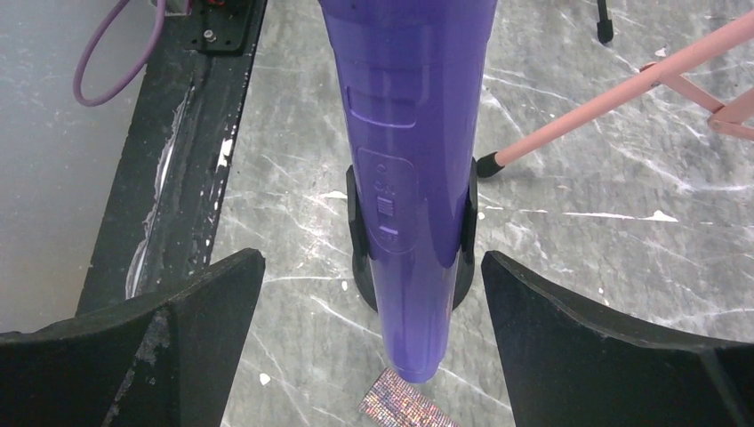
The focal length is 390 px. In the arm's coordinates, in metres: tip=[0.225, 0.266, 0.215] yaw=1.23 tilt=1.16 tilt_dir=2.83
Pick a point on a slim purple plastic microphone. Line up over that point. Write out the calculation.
Slim purple plastic microphone: at (409, 44)
Spot straight below the gripper: (369, 260)
Error right in the image ≈ 0.017 m
Error up in the image ≈ 0.026 m
Image right, in the arm's axes = (cos(yaw), sin(yaw)) = (cos(1.23), sin(1.23)) = (0.334, 0.942)
Image up, in the arm's axes = (-sin(yaw), cos(yaw)) = (-0.942, 0.334)
Move = error right × image right + error up × image up = 0.017 × (0.334, 0.942) + 0.026 × (-0.942, 0.334) = (-0.019, 0.025) m
New position = tip + move = (0.225, 0.266) + (-0.019, 0.025) = (0.206, 0.291) m
Distance to move = √((-0.019)² + 0.025²) = 0.031 m
Lined up to begin with (within 0.02 m)? 0.031 ≥ 0.02, so no
